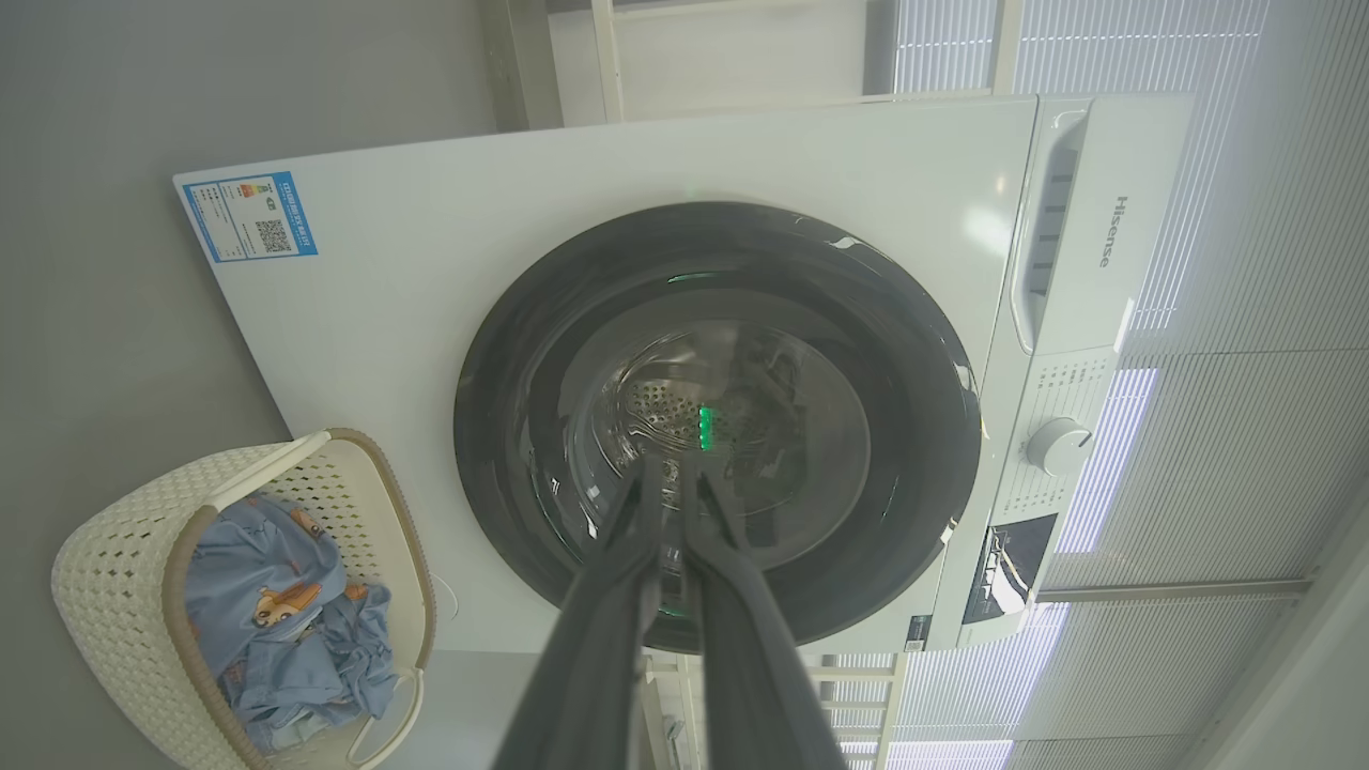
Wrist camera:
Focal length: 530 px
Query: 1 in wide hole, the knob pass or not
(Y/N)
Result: N
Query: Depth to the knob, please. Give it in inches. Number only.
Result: 17.9
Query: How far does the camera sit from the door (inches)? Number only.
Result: 18.3
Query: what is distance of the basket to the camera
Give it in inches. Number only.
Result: 12.6
